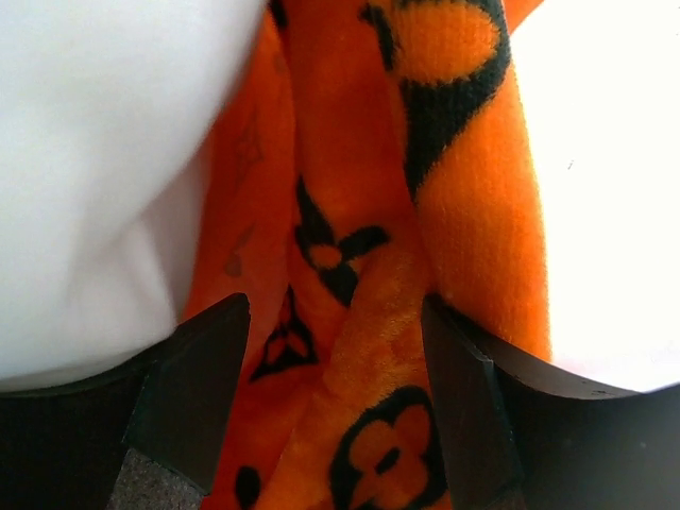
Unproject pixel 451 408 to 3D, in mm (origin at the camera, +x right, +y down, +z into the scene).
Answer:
(25, 40, 107)

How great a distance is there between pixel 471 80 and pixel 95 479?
0.105 metres

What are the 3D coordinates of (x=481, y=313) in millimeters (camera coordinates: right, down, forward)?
(34, 16, 110)

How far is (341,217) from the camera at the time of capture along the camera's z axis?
5.22 inches

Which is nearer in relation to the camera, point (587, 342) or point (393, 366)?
point (393, 366)

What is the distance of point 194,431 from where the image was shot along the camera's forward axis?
102 mm

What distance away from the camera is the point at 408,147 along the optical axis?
10.7 centimetres

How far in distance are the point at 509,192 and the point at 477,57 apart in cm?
3.2

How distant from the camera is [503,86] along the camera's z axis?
0.097 meters

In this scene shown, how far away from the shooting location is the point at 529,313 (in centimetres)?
10.9

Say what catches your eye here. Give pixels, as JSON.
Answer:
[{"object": "pillow", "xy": [97, 159]}, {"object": "pillowcase", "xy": [361, 352]}]

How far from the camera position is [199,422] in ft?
0.344

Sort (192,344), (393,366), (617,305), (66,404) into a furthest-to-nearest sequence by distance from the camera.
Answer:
(617,305)
(393,366)
(192,344)
(66,404)

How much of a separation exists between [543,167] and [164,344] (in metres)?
0.194

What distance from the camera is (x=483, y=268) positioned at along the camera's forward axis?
0.109 m

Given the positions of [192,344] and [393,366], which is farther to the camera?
[393,366]

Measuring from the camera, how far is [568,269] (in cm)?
20.5

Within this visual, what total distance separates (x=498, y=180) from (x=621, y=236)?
0.130m
